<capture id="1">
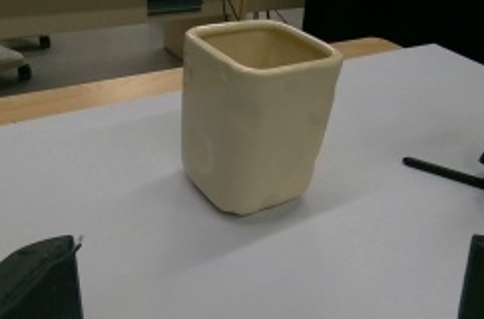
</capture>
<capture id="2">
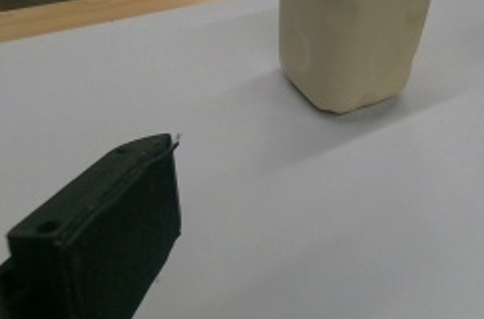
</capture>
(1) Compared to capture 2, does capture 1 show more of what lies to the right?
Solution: yes
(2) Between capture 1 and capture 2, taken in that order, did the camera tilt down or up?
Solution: down
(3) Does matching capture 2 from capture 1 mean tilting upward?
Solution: no
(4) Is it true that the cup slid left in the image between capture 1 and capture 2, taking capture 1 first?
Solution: no
